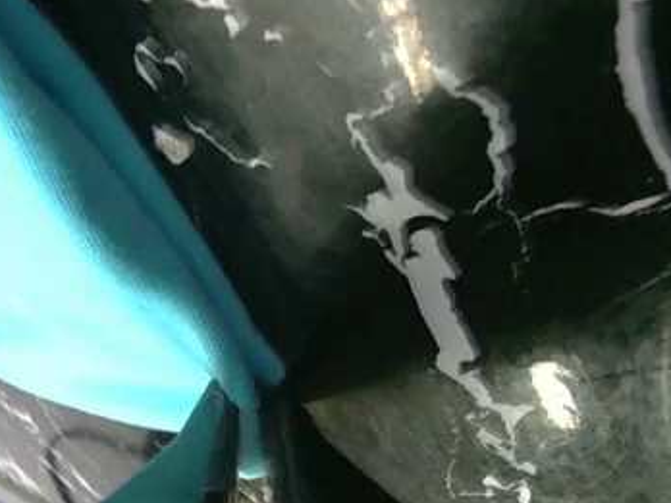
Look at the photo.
The segment joining the surface at (421, 463) and the surface at (488, 205) has a length of 6.9 cm.
Seen from the camera, the surface at (128, 284) lies at a depth of 11.3 cm.
The estimated depth of the surface at (24, 103) from the camera is 9.7 cm.
The camera is separated from the surface at (421, 463) by 13.8 cm.
